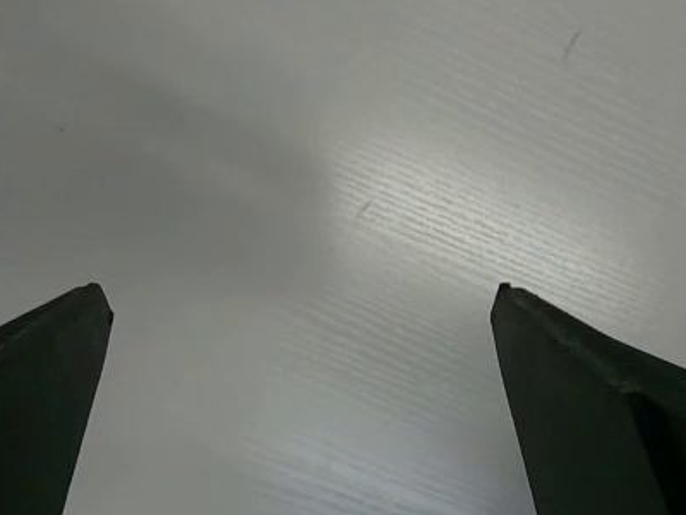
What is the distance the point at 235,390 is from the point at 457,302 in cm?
10.3

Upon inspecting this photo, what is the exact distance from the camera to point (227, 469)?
0.298 metres

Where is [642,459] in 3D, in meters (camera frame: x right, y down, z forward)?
(0.035, 0.024, 0.081)

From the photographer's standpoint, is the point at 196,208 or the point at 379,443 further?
the point at 379,443

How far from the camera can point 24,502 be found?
0.109 meters

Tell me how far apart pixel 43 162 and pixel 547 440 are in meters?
0.221

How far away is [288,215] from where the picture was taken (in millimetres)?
278

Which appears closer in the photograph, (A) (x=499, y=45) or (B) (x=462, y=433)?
(A) (x=499, y=45)

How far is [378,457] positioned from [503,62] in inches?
7.10

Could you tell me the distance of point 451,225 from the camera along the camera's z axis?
0.288m

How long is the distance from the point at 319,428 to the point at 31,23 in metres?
0.204

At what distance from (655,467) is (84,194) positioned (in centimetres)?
23.8

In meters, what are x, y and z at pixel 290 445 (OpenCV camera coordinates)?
(-0.023, 0.082, 0.300)

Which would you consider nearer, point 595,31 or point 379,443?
point 595,31

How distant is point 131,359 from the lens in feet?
0.924

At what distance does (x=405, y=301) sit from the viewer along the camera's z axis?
29.3 cm

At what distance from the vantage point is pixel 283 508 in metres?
0.306

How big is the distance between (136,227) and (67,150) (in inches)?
1.59

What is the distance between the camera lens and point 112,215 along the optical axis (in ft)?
0.879

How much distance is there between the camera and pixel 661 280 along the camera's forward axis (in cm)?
30.7

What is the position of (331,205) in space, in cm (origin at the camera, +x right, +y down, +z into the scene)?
(-0.5, -2.2, 27.9)
